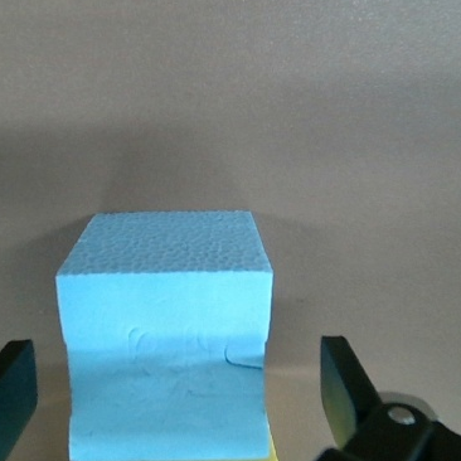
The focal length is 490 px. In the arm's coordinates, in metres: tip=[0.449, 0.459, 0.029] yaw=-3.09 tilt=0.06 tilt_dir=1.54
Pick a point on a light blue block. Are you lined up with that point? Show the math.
Light blue block: pixel (164, 292)
Spot straight below the gripper: (178, 346)
Gap right in the picture: about -0.001 m
Gap up in the picture: about 0.032 m
Picture right, in the arm's axes = (cos(yaw), sin(yaw)) = (cos(-3.09), sin(-3.09)) = (-0.999, -0.052)
Picture up, in the arm's axes = (-sin(yaw), cos(yaw)) = (0.052, -0.999)
Move = gap right * picture right + gap up * picture up = -0.001 * (-0.999, -0.052) + 0.032 * (0.052, -0.999) = (0.003, -0.032) m
Target = tip + move = (0.449, 0.459) + (0.003, -0.032) = (0.452, 0.427) m
Distance to move = sqrt(0.003^2 + (-0.032)^2) = 0.032 m
Lined up (within 0.02 m)? 0.032 >= 0.02, so no
